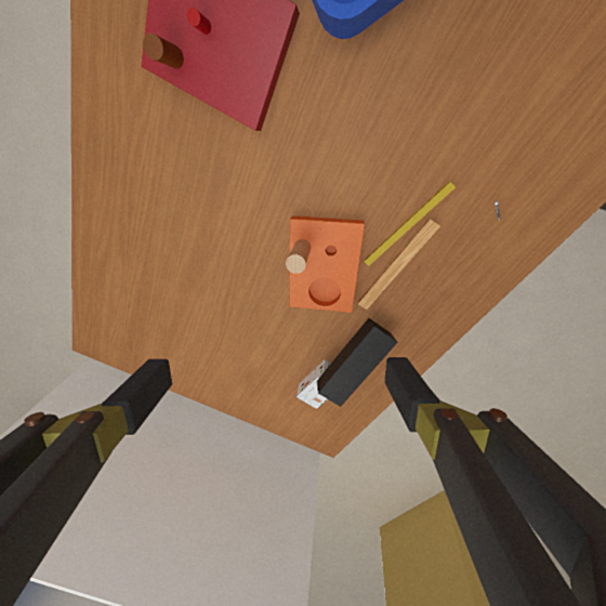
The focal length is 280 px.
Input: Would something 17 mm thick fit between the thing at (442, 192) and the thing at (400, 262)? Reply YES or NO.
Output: NO
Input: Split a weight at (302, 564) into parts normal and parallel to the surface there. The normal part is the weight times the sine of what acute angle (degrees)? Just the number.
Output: 0
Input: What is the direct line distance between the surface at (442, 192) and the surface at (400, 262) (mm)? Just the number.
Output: 93
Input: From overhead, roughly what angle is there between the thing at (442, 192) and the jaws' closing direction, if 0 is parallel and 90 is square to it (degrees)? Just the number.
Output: 50
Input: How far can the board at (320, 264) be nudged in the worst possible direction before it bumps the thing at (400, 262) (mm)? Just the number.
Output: 8
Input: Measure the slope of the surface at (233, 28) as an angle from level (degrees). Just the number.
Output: 0
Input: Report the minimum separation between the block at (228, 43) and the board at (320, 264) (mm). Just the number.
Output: 100
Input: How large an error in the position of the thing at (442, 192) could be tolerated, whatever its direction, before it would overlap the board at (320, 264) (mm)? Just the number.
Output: 8
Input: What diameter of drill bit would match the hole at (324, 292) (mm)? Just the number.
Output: 46
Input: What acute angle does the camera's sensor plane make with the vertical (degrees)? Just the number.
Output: 58
